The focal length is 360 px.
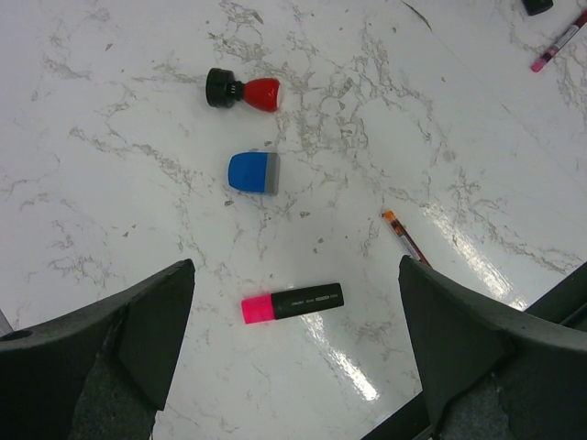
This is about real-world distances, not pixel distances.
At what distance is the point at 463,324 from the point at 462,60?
38.6 centimetres

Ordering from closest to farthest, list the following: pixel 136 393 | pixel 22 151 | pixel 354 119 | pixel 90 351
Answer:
pixel 90 351
pixel 136 393
pixel 354 119
pixel 22 151

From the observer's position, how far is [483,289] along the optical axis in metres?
0.365

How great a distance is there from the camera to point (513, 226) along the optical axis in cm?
36.7

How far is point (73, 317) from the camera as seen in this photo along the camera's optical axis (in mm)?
88

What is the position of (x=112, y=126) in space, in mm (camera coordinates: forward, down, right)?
(425, -114, -222)

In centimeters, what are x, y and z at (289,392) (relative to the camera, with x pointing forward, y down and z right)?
(37.5, 18.0, -1.0)

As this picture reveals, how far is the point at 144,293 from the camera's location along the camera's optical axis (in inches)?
4.08

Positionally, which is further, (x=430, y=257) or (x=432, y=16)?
(x=432, y=16)

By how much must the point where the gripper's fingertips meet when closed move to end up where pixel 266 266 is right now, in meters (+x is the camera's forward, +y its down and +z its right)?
(0.240, 0.030, -0.033)

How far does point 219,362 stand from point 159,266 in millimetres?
125

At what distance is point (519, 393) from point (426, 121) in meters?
0.362

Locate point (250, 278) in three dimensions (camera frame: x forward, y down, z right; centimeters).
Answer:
(39.0, 6.2, -5.2)

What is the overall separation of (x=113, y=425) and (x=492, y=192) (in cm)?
38.7

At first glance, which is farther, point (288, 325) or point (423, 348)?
point (288, 325)

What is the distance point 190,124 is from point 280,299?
22.4cm

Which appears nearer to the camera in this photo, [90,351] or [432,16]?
[90,351]

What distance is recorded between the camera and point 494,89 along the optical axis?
382mm

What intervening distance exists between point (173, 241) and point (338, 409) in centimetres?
25.2

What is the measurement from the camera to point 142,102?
1.390 feet

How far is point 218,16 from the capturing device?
1.393 feet

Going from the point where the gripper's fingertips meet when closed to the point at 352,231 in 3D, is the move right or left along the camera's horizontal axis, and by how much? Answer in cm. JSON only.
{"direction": "right", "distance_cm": 5.9}

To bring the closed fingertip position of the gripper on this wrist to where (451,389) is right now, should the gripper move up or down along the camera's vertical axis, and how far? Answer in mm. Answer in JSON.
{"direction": "down", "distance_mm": 27}

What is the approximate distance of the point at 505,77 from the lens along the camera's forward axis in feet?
1.254

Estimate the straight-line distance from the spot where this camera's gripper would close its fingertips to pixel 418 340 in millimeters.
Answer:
55

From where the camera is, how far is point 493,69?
385 millimetres

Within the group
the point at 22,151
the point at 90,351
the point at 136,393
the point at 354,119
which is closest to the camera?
the point at 90,351
